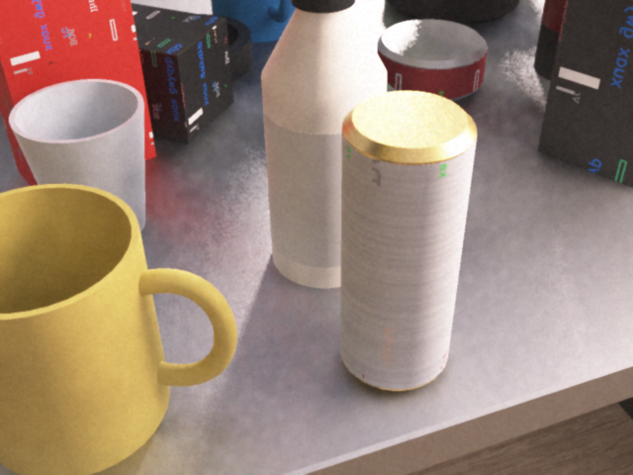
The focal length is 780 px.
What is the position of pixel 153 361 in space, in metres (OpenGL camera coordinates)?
(-0.071, -0.054, -0.338)

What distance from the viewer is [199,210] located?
486 millimetres

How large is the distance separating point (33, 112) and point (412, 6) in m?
0.393

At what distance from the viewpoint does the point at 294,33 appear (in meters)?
0.358

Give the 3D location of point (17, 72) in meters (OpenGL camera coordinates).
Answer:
(-0.172, 0.095, -0.447)

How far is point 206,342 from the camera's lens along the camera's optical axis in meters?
0.395

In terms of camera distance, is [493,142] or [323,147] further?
[493,142]

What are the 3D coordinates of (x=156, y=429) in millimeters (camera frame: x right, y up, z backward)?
(-73, -87, -353)

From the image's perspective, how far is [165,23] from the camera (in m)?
0.548

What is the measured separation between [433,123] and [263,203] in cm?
20.7

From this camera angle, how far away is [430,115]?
30.6 centimetres

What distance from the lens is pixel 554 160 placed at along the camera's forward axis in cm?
52.5

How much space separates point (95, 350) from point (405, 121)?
0.149m

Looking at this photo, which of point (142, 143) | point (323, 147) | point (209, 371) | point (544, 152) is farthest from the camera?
point (544, 152)

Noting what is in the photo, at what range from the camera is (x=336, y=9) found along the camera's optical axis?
0.347 m

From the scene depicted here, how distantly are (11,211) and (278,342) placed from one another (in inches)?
5.61

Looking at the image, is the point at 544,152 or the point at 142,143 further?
the point at 544,152

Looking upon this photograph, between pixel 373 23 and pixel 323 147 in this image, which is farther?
pixel 373 23

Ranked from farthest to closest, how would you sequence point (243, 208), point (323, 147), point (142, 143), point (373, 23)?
point (373, 23)
point (243, 208)
point (142, 143)
point (323, 147)

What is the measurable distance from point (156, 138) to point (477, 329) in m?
0.278

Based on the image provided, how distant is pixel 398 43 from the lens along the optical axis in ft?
1.951

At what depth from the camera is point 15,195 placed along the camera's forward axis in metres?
0.337

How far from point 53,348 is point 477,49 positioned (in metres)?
0.410
